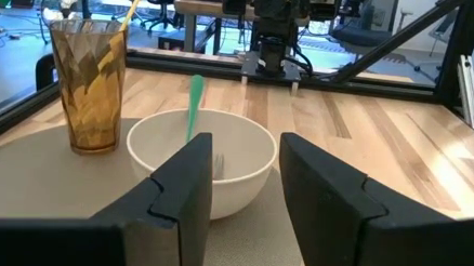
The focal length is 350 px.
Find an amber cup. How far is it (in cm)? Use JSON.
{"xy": [90, 41], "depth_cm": 38.9}
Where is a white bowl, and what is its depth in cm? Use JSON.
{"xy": [244, 142], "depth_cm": 40.5}
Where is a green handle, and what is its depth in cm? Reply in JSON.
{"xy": [196, 81], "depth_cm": 44.1}
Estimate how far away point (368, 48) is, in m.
3.070
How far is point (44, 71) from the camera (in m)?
0.678
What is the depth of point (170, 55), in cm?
85.5
